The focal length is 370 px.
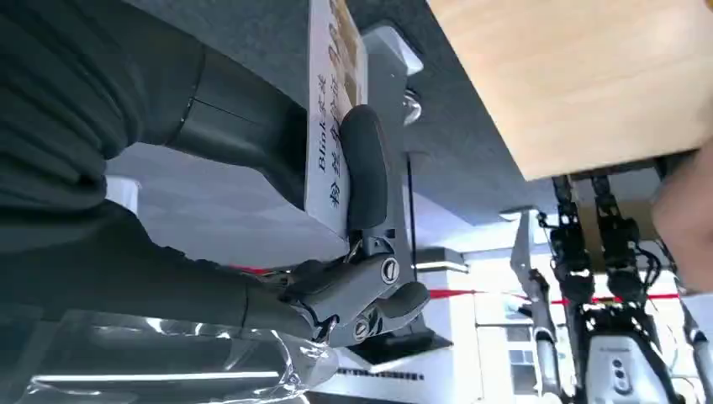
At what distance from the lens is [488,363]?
508.3cm

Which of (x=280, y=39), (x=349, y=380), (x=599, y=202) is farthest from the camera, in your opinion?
(x=349, y=380)

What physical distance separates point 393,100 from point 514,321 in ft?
15.91

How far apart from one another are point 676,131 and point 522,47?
0.855 ft

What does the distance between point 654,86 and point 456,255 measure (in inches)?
204.93

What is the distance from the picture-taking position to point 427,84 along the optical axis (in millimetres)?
1528

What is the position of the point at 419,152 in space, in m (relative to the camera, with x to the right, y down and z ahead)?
(0.369, -0.307, 2.169)

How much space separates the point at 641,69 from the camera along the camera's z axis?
0.29 meters

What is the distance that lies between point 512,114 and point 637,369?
160.0 cm

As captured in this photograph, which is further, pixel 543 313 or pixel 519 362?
pixel 519 362

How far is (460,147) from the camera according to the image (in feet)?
6.91

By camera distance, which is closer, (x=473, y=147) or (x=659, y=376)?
(x=659, y=376)

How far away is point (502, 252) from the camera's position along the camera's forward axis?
5262 mm

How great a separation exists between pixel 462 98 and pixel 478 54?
57.80 inches

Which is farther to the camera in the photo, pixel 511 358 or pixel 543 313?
pixel 511 358

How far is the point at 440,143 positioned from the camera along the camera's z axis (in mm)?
2058

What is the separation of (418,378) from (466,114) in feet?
12.53

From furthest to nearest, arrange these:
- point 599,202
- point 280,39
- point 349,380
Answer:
point 349,380 > point 599,202 > point 280,39

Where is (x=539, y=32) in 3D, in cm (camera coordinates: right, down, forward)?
(12.4, -11.7, 24.6)

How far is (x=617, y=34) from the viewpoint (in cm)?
25.0

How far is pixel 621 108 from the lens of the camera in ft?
1.11

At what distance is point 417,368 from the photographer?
15.031 feet

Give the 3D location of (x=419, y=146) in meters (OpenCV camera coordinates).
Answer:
(0.355, -0.334, 2.087)
